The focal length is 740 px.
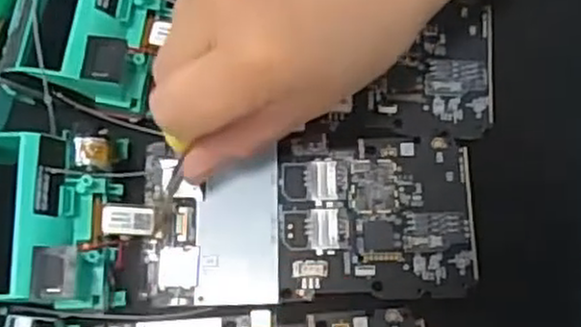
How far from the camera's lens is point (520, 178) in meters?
0.326

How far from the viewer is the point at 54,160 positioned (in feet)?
0.915

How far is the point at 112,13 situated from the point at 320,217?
0.116 metres

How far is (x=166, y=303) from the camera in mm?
289

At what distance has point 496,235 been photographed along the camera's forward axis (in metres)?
0.326

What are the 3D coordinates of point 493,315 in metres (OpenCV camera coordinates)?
(0.088, 0.066, 0.319)

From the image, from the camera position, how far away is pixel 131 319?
0.287 meters

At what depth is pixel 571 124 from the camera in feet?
1.049

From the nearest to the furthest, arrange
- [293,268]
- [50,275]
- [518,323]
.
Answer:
[50,275] → [293,268] → [518,323]

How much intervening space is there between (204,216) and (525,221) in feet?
0.463

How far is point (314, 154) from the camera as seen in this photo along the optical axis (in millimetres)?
304

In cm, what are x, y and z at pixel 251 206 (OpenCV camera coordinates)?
(-1.6, 1.7, 29.9)

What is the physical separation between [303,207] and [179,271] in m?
0.055

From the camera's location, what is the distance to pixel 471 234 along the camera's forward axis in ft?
0.954

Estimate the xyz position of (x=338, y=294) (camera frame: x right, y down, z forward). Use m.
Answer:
(0.019, 0.051, 0.288)

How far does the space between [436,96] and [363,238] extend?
0.068m

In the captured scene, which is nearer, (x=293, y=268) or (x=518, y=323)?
(x=293, y=268)

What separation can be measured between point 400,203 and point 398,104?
43 mm

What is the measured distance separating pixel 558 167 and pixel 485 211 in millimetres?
37

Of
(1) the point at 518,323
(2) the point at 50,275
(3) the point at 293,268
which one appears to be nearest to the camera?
(2) the point at 50,275

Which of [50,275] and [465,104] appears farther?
[465,104]

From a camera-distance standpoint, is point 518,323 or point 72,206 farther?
point 518,323

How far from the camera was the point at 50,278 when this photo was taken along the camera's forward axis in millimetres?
260
